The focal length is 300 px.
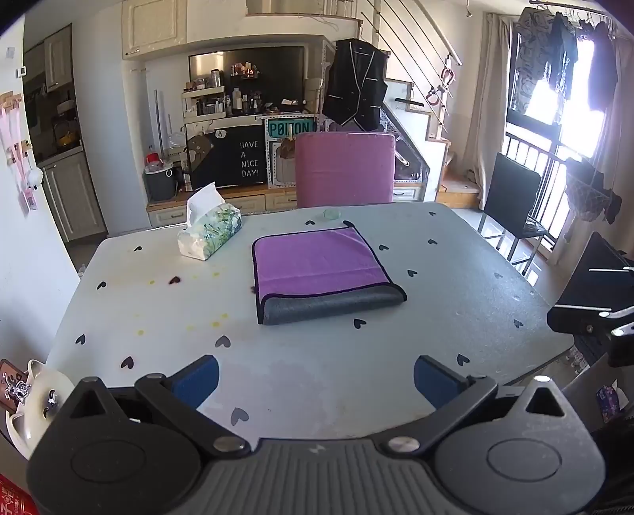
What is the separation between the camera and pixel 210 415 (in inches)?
15.82

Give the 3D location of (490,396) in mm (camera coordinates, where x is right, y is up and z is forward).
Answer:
(57, -36, 80)

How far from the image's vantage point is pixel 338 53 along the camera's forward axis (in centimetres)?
157.8

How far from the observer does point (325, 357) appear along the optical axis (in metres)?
0.497

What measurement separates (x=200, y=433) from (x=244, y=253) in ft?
2.245

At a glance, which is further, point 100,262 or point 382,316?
point 100,262

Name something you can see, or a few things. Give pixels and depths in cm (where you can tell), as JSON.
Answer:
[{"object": "black chair", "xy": [510, 198], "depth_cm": 157.1}, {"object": "pink chair", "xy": [344, 170], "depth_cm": 201.9}, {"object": "folded towel", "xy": [317, 266], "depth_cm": 68.4}, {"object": "tissue box", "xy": [210, 234], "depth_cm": 67.9}, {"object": "small clear disc", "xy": [332, 213]}, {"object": "pale table", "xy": [277, 376], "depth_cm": 46.4}]

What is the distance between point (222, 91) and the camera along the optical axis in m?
1.734

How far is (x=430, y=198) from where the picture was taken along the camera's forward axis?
2.614 m

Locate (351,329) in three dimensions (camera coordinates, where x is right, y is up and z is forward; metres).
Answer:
(0.066, -0.078, 0.546)

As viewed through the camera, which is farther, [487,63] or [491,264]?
[487,63]

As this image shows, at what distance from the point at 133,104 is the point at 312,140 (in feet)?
4.672

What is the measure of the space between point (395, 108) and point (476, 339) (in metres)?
2.112

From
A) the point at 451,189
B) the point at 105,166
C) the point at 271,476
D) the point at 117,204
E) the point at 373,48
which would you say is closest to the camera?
the point at 271,476

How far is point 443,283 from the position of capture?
0.654 meters

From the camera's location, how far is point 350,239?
77.1cm

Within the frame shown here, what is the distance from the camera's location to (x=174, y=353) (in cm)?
48.4

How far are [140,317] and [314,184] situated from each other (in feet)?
5.639
